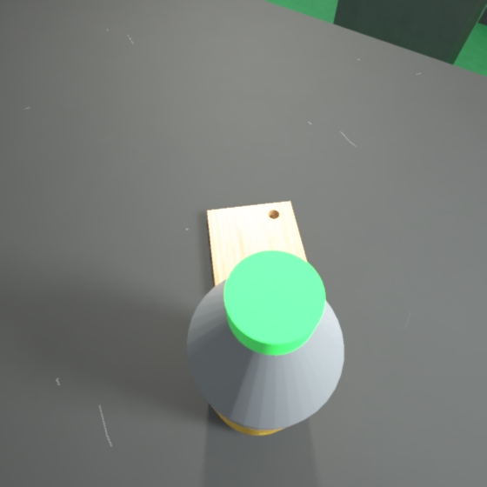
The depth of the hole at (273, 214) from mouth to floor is 0.9 centimeters.
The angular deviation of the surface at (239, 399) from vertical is 32 degrees.
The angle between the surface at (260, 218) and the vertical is 90 degrees.
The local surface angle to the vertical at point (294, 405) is 32 degrees.
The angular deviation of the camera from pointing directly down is 31 degrees.
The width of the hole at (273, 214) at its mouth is 1.1 centimeters.
